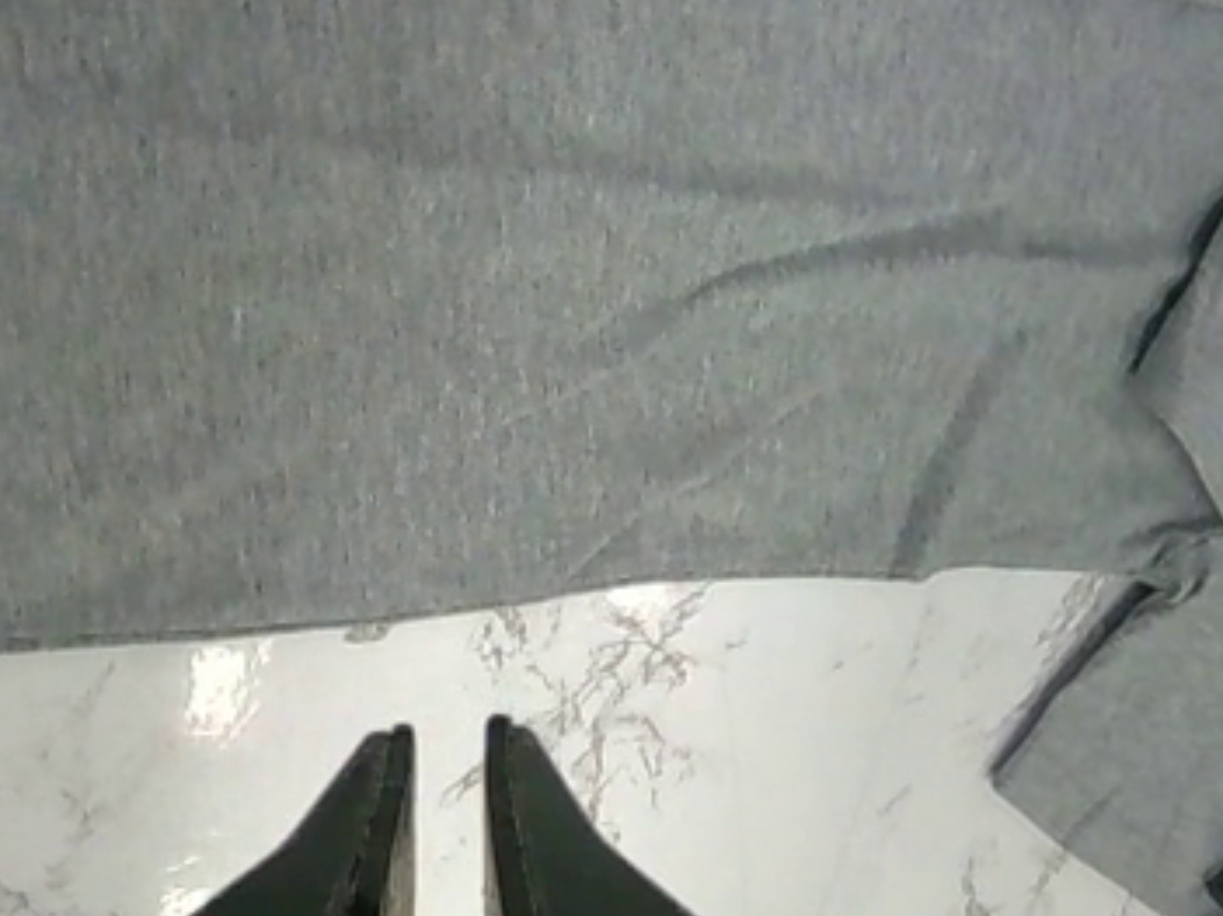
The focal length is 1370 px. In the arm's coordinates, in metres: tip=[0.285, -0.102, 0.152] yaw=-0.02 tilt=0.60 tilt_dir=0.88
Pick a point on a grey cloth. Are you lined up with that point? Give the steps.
Grey cloth: at (57, 193)
Going straight down, the gripper lands at: (167, 406)
Gap right in the image ≈ -0.017 m
Gap up in the image ≈ 0.043 m
Image right, in the arm's axes = (cos(yaw), sin(yaw)) = (cos(-0.02), sin(-0.02)) = (1.000, -0.020)
Image up, in the arm's axes = (-sin(yaw), cos(yaw)) = (0.020, 1.000)
Move = gap right · image right + gap up · image up = -0.017 · (1.000, -0.020) + 0.043 · (0.020, 1.000) = (-0.016, 0.043) m
Goal = tip + move = (0.285, -0.102) + (-0.016, 0.043) = (0.269, -0.059) m
Distance to move = √((-0.016)² + 0.043²) = 0.046 m
Lined up (within 0.02 m)? 0.046 ≥ 0.02, so no
